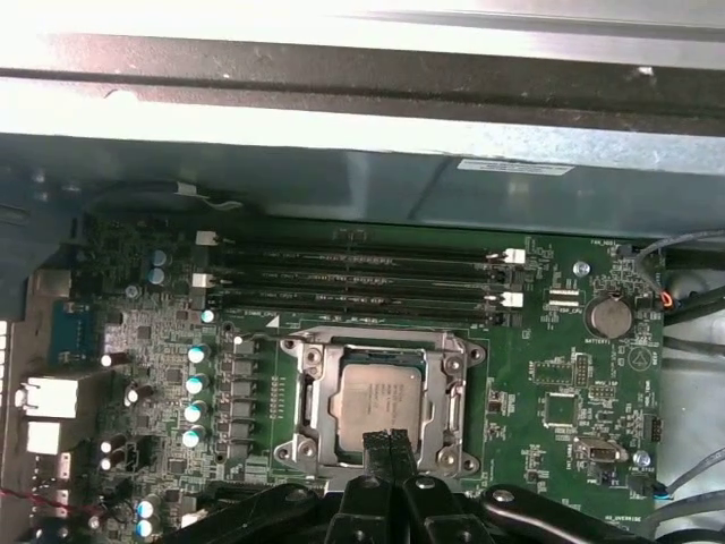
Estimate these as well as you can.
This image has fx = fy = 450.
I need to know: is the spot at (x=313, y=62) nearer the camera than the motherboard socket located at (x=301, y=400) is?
Yes.
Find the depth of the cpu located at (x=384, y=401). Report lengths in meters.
0.219 meters.
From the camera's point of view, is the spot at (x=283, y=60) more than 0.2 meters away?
No.
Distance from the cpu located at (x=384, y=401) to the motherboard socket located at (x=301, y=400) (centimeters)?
4.0 centimeters.
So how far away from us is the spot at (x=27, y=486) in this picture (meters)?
0.206 meters.
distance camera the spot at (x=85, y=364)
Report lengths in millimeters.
222 millimeters.
